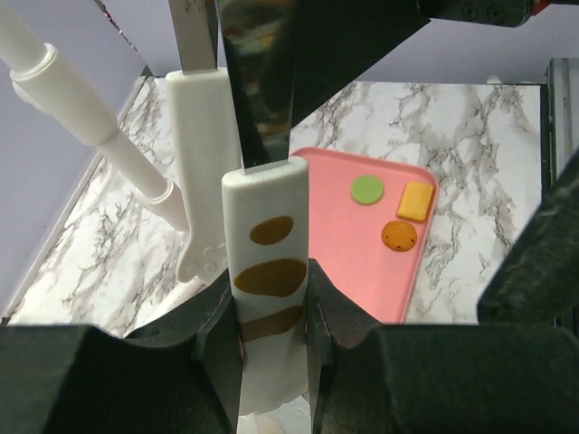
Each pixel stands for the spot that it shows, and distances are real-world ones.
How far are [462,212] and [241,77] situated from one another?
0.44 meters

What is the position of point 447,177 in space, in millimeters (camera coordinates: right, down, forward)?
(211, -60, 480)

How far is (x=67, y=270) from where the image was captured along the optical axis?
555 millimetres

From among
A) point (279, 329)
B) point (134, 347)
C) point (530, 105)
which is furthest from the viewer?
point (530, 105)

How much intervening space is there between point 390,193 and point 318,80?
0.39 m

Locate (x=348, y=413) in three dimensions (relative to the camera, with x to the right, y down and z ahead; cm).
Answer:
(0.8, 2.7, 5.0)

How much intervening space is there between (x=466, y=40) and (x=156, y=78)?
1.903ft

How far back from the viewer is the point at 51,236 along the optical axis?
59.5 cm

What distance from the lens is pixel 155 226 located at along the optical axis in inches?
21.87

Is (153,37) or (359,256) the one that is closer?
(359,256)

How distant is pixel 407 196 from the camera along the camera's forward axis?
46.9 cm

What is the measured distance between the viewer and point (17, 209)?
55.4 centimetres

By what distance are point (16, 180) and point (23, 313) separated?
0.21 meters

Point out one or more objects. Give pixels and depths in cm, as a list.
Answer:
- flat pink rectangular tray [335, 244]: 47.1 cm
- toy biscuits [399, 236]: 45.0 cm

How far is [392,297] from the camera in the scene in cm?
42.4

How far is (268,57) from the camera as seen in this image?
7.5cm

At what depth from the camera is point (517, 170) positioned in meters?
0.46

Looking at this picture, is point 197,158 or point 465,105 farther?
point 465,105
